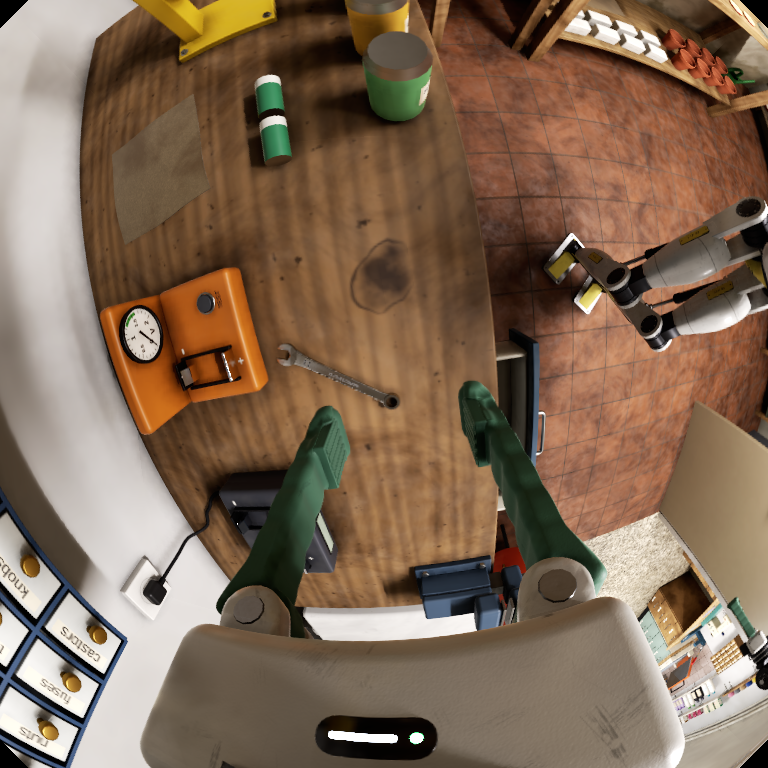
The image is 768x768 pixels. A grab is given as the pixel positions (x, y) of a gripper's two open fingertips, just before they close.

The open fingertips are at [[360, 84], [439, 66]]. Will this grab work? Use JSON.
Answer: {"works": true}

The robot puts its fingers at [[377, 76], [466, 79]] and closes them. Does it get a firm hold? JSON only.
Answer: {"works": false, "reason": "finger_hits_object"}

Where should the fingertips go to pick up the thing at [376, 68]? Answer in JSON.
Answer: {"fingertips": [[353, 71], [441, 72]]}

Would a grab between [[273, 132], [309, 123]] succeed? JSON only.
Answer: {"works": false, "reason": "finger_hits_object"}

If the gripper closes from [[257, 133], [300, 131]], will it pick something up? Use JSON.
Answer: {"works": true}

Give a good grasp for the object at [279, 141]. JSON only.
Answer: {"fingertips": [[259, 149], [299, 137]]}

